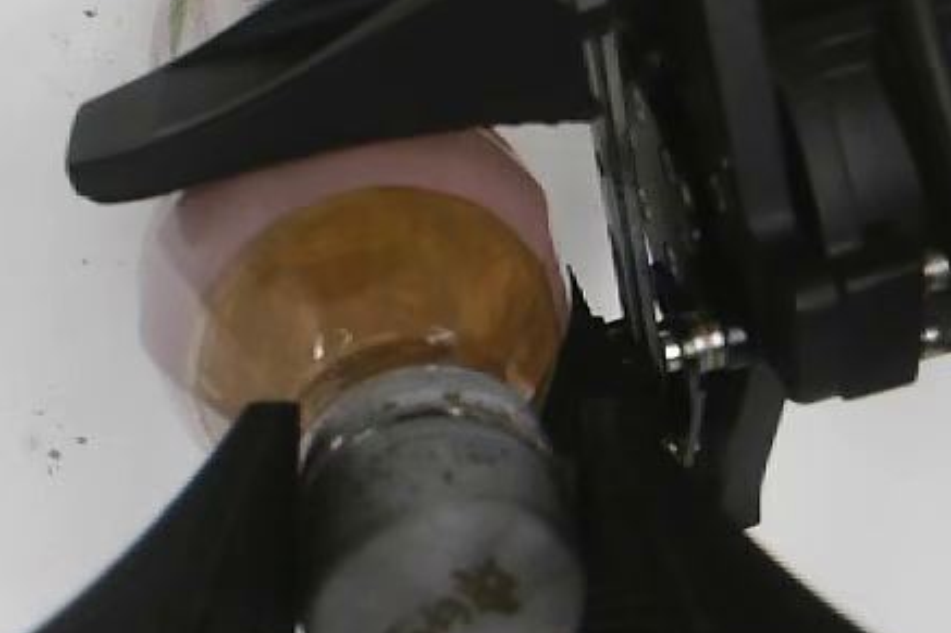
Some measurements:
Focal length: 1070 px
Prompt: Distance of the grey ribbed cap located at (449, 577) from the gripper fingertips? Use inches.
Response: 0.9in.

